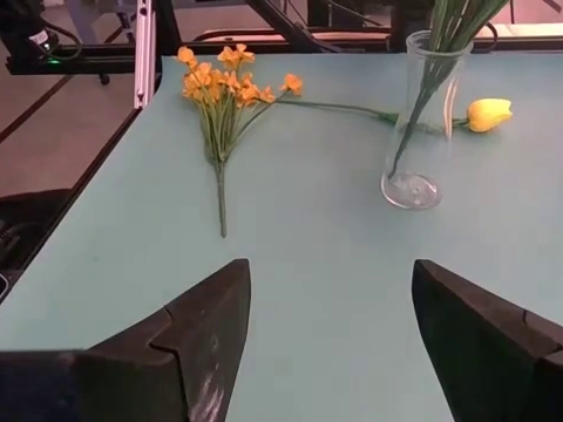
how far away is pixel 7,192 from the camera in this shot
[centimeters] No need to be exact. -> roughly 190 centimeters
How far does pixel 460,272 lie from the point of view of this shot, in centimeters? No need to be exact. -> roughly 29 centimeters
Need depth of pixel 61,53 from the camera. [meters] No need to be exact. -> roughly 0.65 meters
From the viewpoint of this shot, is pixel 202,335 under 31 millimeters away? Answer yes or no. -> no
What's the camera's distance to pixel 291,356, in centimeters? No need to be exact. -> roughly 26 centimeters
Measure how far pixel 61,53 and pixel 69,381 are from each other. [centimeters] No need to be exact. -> roughly 77 centimeters
